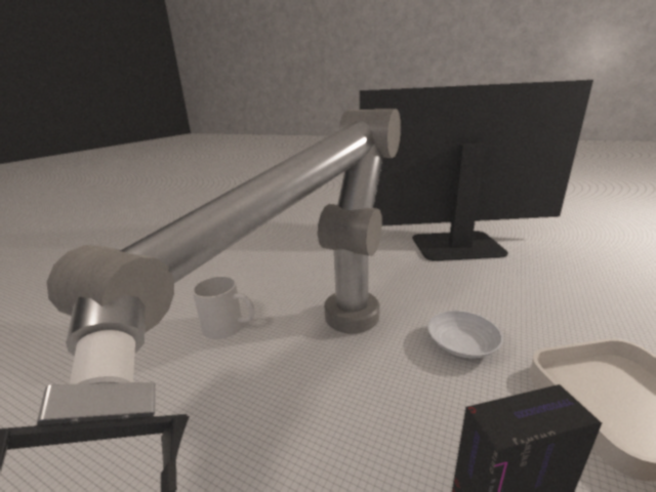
> What's the z-distance of the tray located at 610,396 from the camera, in centimeters? Reply in plain English.
I'd say 49.3 centimeters.
> I'd like the distance from the camera to the bowl located at 465,333. (in centimeters) Reply in plain English.
Maybe 62.7 centimeters.
> Does the camera see the monitor located at 478,159 at a greater distance than the mug located at 220,308? True or false?
True
> Depth estimate for the surface at 576,160, please. (in centimeters) Reply in plain English.
It's about 191.6 centimeters away.
